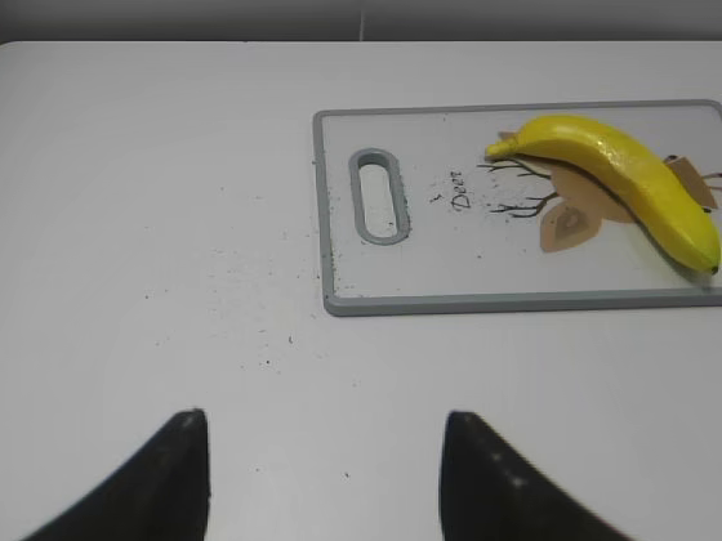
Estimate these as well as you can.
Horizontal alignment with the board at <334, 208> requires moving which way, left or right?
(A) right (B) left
A
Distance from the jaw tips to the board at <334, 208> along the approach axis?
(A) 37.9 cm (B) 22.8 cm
A
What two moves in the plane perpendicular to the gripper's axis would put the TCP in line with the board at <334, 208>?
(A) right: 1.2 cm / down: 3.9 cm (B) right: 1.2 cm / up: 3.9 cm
A
